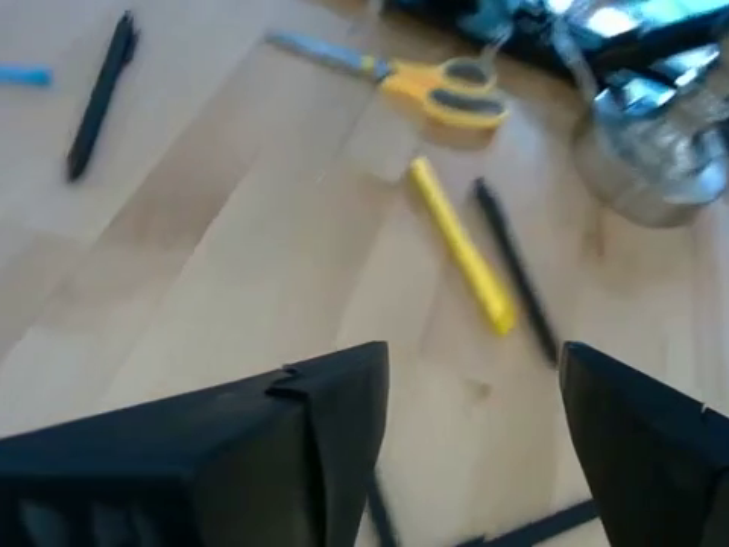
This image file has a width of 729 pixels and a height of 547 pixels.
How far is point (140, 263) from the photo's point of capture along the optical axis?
0.930ft

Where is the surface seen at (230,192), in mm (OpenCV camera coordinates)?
(-83, -50, 316)

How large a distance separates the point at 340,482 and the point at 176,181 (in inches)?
11.18

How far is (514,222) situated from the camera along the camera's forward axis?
1.144ft

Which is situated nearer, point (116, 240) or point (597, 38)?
point (116, 240)

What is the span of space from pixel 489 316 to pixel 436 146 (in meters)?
0.142

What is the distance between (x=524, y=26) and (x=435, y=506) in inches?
15.70

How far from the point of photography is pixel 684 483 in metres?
0.060

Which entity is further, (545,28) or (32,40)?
(545,28)

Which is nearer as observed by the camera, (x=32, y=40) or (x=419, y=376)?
(x=419, y=376)

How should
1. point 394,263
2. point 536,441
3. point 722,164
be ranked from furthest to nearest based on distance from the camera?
point 722,164
point 394,263
point 536,441

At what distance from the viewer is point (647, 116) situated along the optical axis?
0.364 metres

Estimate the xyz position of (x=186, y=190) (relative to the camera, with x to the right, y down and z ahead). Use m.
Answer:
(-0.107, -0.050, 0.311)

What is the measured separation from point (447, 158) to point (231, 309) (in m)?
0.191

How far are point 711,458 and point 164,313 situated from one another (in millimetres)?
262

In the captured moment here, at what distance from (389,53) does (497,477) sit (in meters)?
0.333

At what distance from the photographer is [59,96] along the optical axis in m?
0.326

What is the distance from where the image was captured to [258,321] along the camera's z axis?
28.0 centimetres

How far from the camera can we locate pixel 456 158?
36.7 cm

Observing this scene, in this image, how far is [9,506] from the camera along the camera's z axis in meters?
0.037

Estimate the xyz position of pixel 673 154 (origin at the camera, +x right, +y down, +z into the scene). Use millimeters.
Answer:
(235, -91, 351)

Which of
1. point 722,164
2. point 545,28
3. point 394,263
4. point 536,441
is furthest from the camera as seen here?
point 545,28

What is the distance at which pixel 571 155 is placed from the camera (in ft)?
1.297
